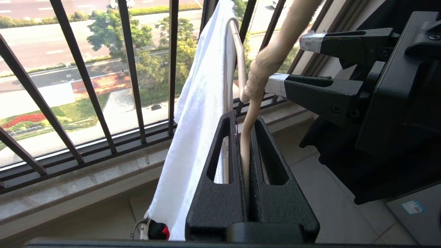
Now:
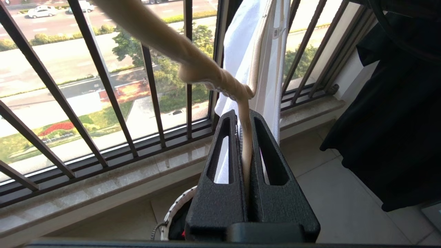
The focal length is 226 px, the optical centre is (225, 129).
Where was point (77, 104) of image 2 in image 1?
[48, 95]
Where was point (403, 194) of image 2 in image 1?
[374, 189]
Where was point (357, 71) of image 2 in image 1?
[334, 72]
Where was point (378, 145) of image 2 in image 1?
[353, 144]
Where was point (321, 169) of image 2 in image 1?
[299, 166]
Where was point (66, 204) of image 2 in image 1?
[36, 202]
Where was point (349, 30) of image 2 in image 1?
[329, 32]
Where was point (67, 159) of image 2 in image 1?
[38, 154]
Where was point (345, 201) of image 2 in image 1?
[320, 196]
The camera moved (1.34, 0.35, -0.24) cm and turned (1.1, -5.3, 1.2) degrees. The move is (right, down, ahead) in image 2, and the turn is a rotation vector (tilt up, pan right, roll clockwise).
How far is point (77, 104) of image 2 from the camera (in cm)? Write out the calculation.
In image 1: (48, 95)
Lens distortion: too large to triangulate
Depth ≈ 59.5 cm
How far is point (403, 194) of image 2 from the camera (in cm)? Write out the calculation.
In image 1: (374, 189)
Lens distortion: small
With the camera's turn undone = (374, 189) rotated by (-1.1, 5.3, -1.2) degrees = (408, 194)
Parallax in x = 408 - 403 = 5 px, too small to triangulate
Depth ≈ 69.0 cm
